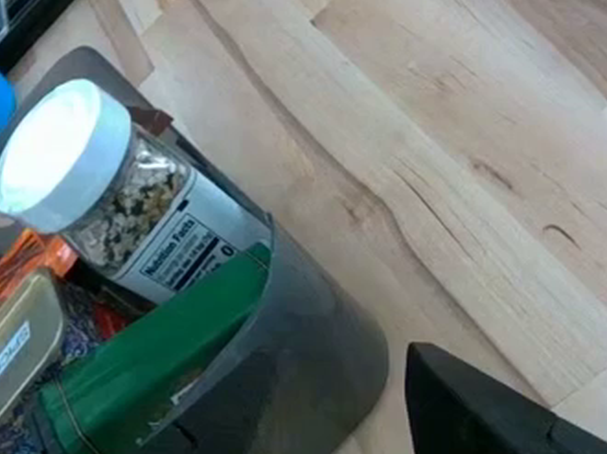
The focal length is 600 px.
### When the white-lidded jar seen at (89, 168) is moved to the dark container seen at (302, 346), does it go right or left in the photo?
right

### Tell me if the fingertips are on the left or right side of the green can seen at (155, 381) as seen in the image.
right

### Image question: is the white-lidded jar seen at (89, 168) up or down from the dark container seen at (302, 346)?
up

### Please state whether the green can seen at (155, 381) is down or up from the white-lidded jar seen at (89, 168) in the image frame.
down

